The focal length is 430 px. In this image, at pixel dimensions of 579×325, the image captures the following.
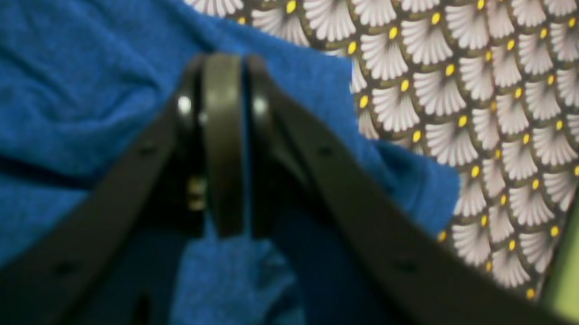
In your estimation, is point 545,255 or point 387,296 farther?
point 545,255

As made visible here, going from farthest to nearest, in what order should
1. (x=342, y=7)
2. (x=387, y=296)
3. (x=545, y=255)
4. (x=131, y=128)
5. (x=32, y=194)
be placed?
(x=545, y=255) → (x=342, y=7) → (x=131, y=128) → (x=32, y=194) → (x=387, y=296)

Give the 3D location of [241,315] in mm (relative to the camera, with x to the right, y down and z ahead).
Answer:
(-21, 62, 184)

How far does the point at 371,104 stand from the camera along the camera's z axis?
0.22 metres

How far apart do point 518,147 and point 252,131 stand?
8.96 inches

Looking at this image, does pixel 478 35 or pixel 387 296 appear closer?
pixel 387 296

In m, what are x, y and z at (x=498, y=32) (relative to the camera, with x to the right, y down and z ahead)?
(0.117, -0.074, 0.253)

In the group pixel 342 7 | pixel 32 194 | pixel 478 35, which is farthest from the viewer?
pixel 478 35

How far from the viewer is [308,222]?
8.2 cm

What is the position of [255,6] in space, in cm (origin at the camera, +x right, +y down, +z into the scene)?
(-1.5, -7.0, 18.7)

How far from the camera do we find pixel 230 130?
91mm

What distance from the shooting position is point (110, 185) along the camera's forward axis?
0.241ft

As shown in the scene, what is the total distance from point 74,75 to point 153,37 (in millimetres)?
34

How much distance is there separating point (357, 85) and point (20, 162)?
153 mm

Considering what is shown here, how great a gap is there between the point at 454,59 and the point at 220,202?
0.617ft

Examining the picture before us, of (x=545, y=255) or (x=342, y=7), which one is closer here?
(x=342, y=7)

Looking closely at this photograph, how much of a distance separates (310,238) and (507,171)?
22.5 cm

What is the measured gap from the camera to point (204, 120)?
91 mm

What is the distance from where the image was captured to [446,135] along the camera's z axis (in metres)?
0.24

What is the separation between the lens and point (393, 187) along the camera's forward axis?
0.22m

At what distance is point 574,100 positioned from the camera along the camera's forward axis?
287 mm

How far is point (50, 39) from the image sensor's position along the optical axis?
0.488 feet

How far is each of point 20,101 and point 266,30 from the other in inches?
4.12
